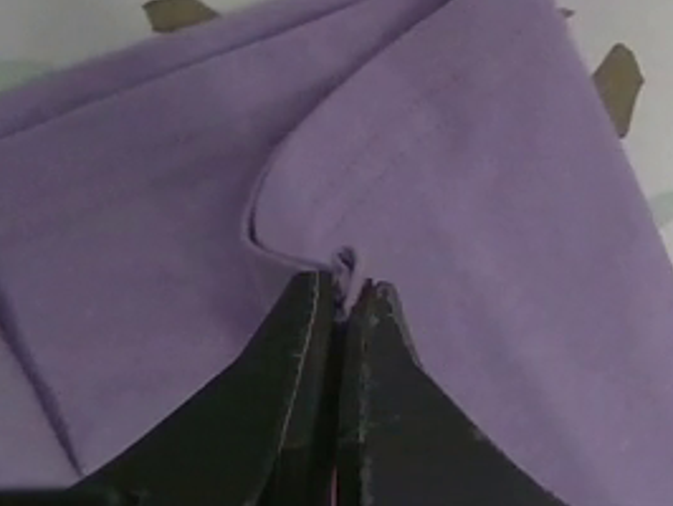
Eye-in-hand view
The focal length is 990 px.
Operator: Check: point 102,416 nearer than 0.09 meters to camera?
Options: Yes | No
Robot: No
Operator: Tell me the distance from the viewpoint to point 3,82.
Options: 0.193 meters | 0.121 meters
Robot: 0.193 meters
Operator: How much distance separates the camera from point 198,236?
Options: 0.051 meters | 0.103 meters | 0.207 meters
Robot: 0.207 meters
Operator: Depth to point 431,125, please.
Options: 0.915 meters | 0.208 meters | 1.920 meters | 0.437 meters
Robot: 0.208 meters
Operator: What depth does the camera see point 489,127 at?
Options: 0.104 meters | 0.859 meters | 0.210 meters | 0.425 meters
Robot: 0.210 meters
Operator: How far is point 26,56 from me, looking through this camera?
Options: 0.117 meters | 0.526 meters | 0.318 meters | 0.193 meters
Robot: 0.193 meters
Operator: Please tell me the depth of point 449,228 as seen from the camera.
Options: 0.339 meters | 0.215 meters | 0.136 meters
Robot: 0.215 meters
